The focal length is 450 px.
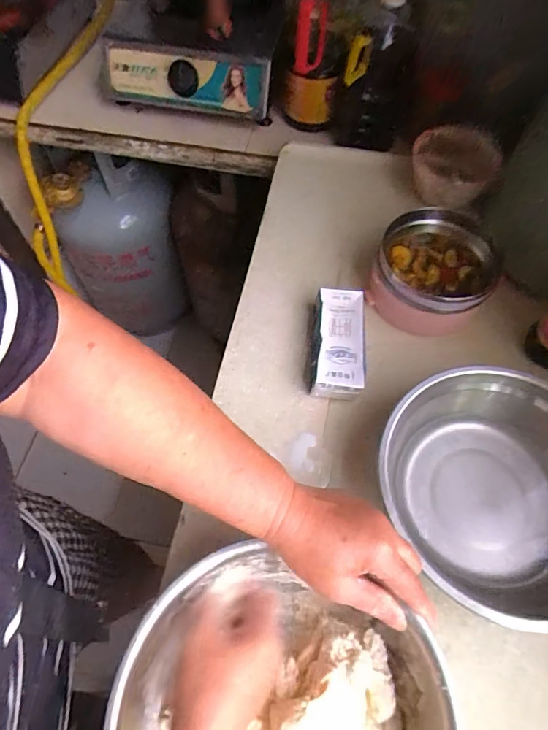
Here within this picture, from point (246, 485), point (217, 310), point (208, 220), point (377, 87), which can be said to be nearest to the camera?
point (246, 485)

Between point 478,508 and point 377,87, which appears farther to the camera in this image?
point 377,87

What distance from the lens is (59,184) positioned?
3.107ft

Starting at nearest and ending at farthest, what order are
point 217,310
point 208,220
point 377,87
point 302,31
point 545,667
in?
point 545,667 < point 377,87 < point 302,31 < point 208,220 < point 217,310

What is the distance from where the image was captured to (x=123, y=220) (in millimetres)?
1102

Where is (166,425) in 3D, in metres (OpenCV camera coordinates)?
(-0.069, 0.039, 0.290)

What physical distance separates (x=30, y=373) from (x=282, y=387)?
0.30 m

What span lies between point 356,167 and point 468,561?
1.860 ft

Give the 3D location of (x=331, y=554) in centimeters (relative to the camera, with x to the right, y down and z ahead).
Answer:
(4.0, 13.3, 31.4)

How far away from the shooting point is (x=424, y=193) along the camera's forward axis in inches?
25.16

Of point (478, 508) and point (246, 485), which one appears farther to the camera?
point (478, 508)

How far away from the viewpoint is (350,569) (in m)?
0.32

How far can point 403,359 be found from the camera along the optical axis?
0.54 metres

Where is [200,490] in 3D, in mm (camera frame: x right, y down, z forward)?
(-50, 86, 306)

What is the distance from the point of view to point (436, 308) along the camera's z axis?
50.0 cm

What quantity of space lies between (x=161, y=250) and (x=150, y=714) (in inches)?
39.94

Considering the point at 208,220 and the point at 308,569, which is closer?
the point at 308,569

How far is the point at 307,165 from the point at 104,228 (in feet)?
2.07

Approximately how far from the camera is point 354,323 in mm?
534

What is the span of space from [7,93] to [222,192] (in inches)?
17.35

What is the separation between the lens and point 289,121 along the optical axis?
81.0cm

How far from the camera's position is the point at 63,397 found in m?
0.28

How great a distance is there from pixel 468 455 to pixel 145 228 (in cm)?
93.5
